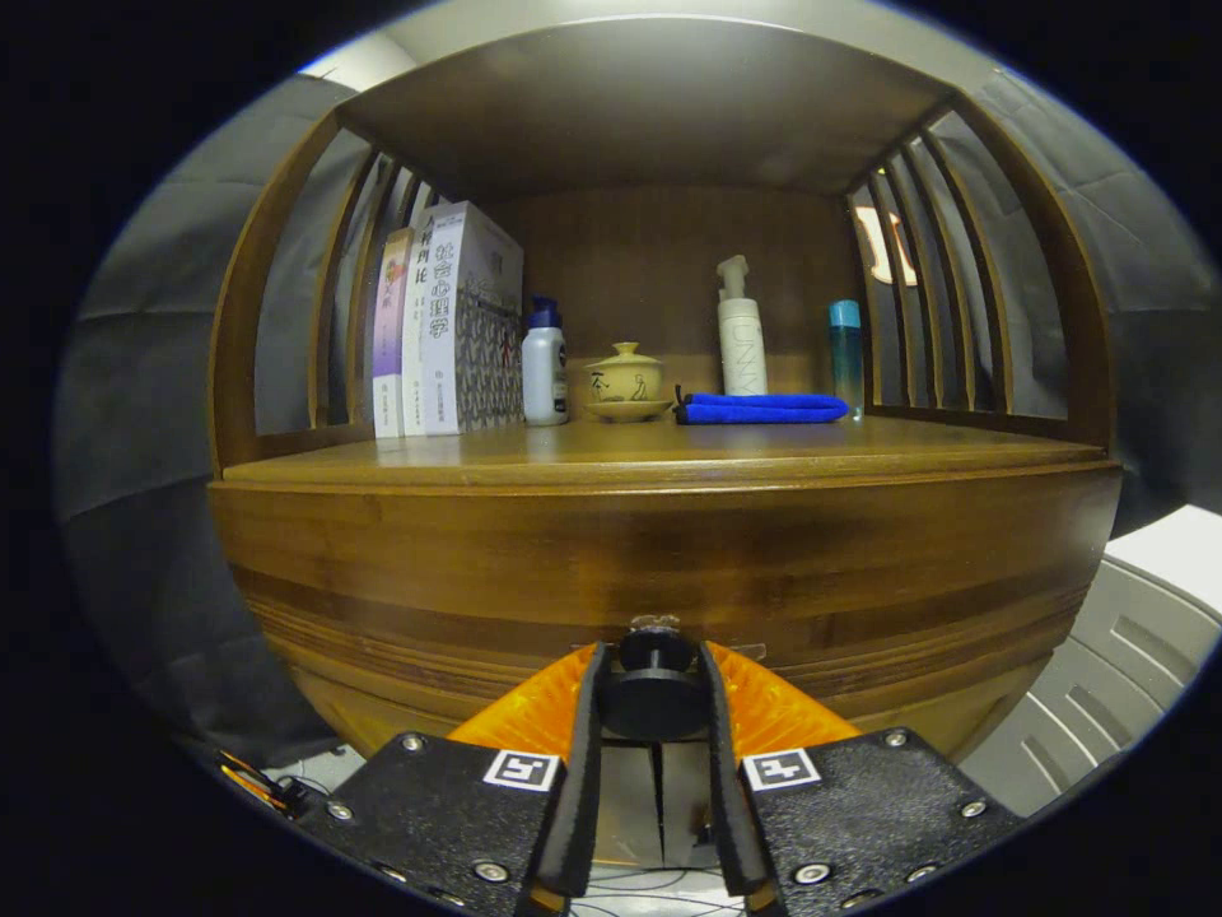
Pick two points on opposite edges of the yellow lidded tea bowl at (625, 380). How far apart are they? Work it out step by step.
True size ≈ 6.7 cm
Edge pixels: (589, 383), (663, 380)
Size in pixels = √((663 - 589)² + (383 - 380)²) = 74 px
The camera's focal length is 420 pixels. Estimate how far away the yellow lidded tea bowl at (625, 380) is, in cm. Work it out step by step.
Distance = focal length · true size / size in pixels = 420 · 6.7 / 74 = 38.0 cm
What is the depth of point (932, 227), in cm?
25.0
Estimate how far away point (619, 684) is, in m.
0.112
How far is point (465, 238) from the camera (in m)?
0.284
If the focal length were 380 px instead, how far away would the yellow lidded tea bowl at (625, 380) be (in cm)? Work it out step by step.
Distance = focal length · true size / size in pixels = 380 · 6.7 / 74 = 34.4 cm
